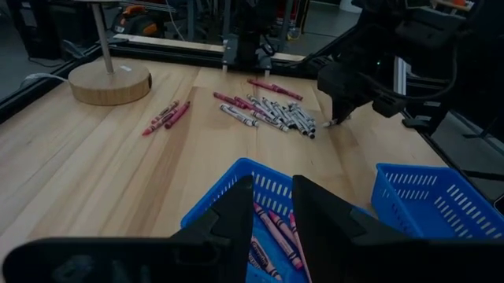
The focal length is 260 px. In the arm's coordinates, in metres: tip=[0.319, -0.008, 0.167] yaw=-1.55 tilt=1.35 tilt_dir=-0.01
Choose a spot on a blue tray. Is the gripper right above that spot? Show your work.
Blue tray: at (428, 203)
Going straight down, the gripper lands: below the picture
Gap right in the picture ≈ 0.252 m
Gap up in the picture ≈ 0.167 m
Picture right, in the arm's axes = (cos(yaw), sin(yaw)) = (cos(-1.55), sin(-1.55)) = (0.021, -1.000)
Picture up, in the arm's axes = (-sin(yaw), cos(yaw)) = (1.000, 0.021)
Move = gap right × picture right + gap up × picture up = 0.252 × (0.021, -1.000) + 0.167 × (1.000, 0.021) = (0.172, -0.248) m
Goal = tip + move = (0.319, -0.008) + (0.172, -0.248) = (0.491, -0.256) m
Distance to move = √(0.172² + (-0.248)²) = 0.302 m
Lined up (within 0.02 m)? 0.302 ≥ 0.02, so no
